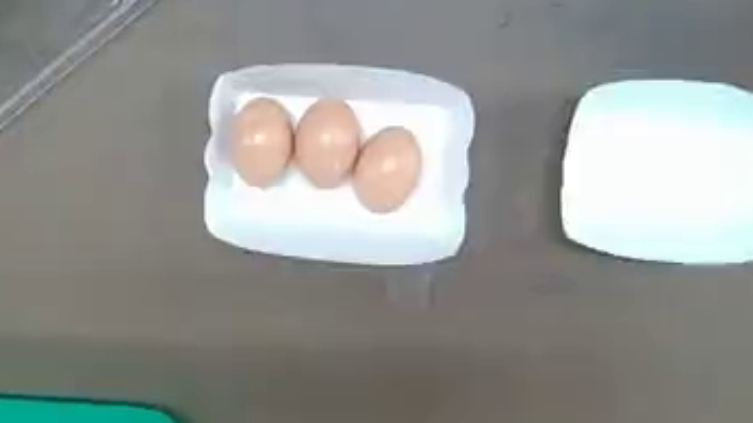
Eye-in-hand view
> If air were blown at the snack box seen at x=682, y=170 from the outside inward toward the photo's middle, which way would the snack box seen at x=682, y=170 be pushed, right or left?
left
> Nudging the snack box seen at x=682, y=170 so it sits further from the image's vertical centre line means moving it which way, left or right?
right
